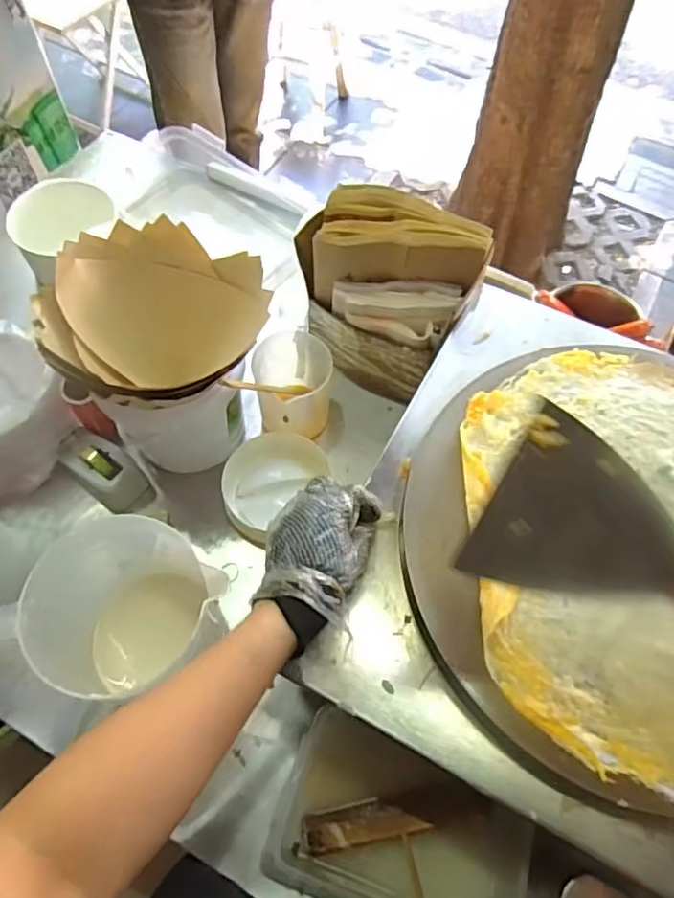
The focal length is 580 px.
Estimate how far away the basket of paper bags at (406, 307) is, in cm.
70.7
